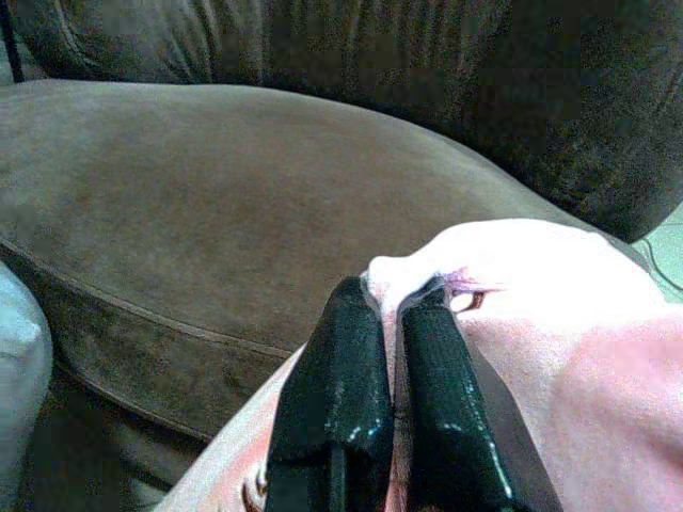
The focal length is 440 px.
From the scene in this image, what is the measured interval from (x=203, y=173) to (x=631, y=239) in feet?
1.53

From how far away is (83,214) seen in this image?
1.011 ft

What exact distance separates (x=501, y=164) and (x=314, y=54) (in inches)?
12.76

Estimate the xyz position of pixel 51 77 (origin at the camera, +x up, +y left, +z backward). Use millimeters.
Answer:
(230, 370, -557)

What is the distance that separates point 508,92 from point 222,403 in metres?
0.53

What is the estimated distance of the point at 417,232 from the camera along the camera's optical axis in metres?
0.34

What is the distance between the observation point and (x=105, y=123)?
0.39 meters

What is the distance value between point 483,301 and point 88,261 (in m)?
0.28

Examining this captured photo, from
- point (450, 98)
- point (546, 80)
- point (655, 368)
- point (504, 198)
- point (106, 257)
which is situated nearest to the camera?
point (655, 368)

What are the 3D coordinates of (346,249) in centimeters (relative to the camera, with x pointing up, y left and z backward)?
(0.6, -0.3, -31.0)

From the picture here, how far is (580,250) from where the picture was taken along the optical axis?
0.12 metres

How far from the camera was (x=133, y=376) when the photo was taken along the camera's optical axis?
0.33 meters

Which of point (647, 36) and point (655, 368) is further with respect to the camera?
point (647, 36)

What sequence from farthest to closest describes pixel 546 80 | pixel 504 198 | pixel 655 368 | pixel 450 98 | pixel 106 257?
1. pixel 450 98
2. pixel 546 80
3. pixel 504 198
4. pixel 106 257
5. pixel 655 368

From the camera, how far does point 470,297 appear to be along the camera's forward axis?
10.2 centimetres

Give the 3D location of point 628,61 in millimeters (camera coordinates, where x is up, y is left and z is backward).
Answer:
(207, -301, -456)

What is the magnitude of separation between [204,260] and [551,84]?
0.47 m

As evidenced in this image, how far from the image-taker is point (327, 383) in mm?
64

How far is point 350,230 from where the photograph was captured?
32.4 cm

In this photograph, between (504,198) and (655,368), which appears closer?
(655,368)

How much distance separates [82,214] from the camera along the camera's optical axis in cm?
30.8

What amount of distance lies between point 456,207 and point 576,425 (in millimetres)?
314
